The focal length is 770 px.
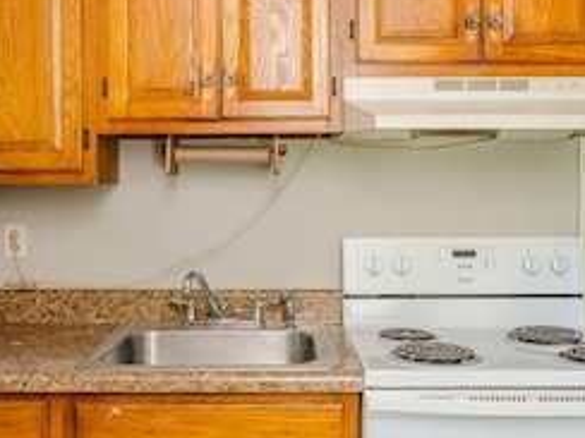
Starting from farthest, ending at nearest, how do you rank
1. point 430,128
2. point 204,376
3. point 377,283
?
point 377,283 > point 430,128 > point 204,376

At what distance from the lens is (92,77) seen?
201 cm

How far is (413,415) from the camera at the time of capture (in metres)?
1.62

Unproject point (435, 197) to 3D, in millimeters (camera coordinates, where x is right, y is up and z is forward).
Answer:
(431, 63, 2349)

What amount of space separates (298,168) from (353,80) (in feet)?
1.48

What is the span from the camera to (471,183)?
7.72 feet

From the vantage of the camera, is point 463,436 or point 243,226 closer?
point 463,436

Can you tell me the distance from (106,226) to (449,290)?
1.04 meters

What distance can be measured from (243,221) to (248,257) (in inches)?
4.3

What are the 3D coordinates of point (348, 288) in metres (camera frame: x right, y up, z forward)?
(0.17, -0.21, 2.27)

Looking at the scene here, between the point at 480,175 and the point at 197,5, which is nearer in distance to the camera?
the point at 197,5

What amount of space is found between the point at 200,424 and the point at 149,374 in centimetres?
15

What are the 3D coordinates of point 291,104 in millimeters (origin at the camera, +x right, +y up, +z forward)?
(-4, 292, 1997)

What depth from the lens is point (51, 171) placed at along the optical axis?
2002 mm

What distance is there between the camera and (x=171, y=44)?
2.00 meters

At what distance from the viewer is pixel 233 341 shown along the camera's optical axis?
2188 millimetres

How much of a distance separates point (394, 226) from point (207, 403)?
3.08 ft

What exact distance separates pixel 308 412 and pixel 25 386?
60 centimetres

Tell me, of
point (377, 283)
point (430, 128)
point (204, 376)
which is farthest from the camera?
point (377, 283)

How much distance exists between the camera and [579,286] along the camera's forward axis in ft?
7.51

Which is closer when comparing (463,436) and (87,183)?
(463,436)

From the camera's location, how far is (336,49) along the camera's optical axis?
2.00 m

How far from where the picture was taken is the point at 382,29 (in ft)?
6.53
